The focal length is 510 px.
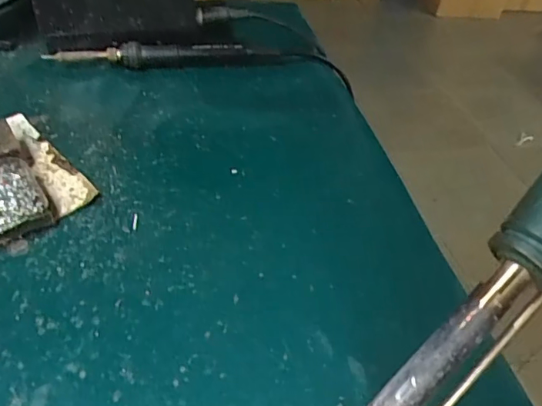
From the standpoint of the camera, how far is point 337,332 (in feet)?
0.928

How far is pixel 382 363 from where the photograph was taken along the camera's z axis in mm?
269

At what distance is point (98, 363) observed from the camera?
25.8cm

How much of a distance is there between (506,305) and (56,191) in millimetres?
286

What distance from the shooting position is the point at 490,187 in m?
1.651

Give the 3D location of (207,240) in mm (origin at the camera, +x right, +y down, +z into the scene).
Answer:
(-41, 24, 326)

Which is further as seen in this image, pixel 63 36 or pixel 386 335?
pixel 63 36

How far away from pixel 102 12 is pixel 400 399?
423mm

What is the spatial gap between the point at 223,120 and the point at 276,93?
0.221ft

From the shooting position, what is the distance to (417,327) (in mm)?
287

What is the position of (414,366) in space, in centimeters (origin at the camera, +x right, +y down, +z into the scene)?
(4.8, 5.5, 17.1)

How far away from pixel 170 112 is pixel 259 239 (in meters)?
0.157

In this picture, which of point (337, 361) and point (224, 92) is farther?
point (224, 92)

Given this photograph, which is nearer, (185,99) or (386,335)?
(386,335)

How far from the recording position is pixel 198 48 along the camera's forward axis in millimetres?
477

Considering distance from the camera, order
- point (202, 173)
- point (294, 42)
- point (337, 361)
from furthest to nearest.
point (294, 42), point (202, 173), point (337, 361)

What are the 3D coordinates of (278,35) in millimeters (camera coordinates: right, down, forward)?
(7, -163, 495)

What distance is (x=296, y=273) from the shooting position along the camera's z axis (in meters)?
0.312

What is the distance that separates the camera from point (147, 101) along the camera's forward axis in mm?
439

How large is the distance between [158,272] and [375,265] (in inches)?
5.29

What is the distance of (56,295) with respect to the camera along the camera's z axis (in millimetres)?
286

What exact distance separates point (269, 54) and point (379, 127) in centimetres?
120.8

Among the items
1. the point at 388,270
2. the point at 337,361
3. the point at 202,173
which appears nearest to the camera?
the point at 337,361
